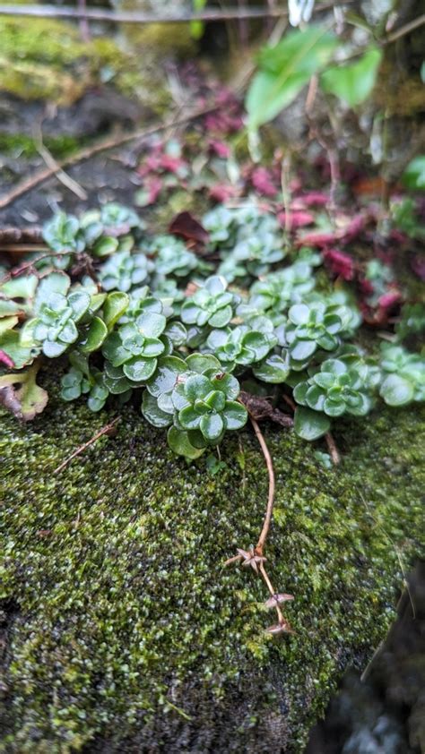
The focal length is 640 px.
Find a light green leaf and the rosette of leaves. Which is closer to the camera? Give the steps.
Light green leaf: pixel (287, 72), depth ≈ 19.0 cm
Rosette of leaves: pixel (193, 402), depth ≈ 15.6 cm
Comparison: 15.6 < 19.0
Closer to the camera: rosette of leaves
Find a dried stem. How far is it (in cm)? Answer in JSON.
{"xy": [271, 487], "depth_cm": 16.3}
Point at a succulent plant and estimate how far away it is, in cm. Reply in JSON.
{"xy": [208, 406], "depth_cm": 15.6}
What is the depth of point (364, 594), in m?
0.156
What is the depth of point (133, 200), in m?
0.244
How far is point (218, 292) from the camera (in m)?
0.186
